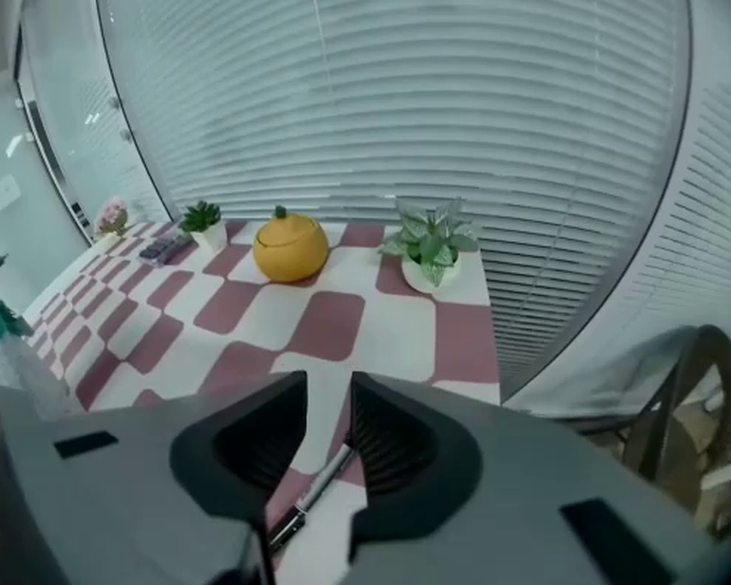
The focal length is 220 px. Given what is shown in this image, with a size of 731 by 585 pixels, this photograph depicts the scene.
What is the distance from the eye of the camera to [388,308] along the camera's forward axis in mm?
232

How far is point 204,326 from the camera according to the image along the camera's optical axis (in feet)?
0.732

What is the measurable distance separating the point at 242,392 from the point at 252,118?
406 millimetres

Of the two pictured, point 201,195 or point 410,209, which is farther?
point 201,195

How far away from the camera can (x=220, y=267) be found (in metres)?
0.299

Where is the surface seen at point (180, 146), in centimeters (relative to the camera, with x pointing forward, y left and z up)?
(32.3, 40.0, 31.5)

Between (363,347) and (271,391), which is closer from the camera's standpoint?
(271,391)

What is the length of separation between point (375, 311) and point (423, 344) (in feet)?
0.191

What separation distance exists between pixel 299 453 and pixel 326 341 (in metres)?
0.098

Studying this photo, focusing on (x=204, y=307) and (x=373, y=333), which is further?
(x=204, y=307)

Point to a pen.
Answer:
[313,494]

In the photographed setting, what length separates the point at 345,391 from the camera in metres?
0.175

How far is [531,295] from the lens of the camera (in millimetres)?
388

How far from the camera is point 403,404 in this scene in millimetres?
77

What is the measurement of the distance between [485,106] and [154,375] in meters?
0.503

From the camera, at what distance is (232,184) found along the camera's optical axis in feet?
1.238

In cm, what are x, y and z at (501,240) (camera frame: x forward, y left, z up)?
(33.4, -22.3, 7.8)

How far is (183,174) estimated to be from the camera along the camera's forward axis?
1.234 feet
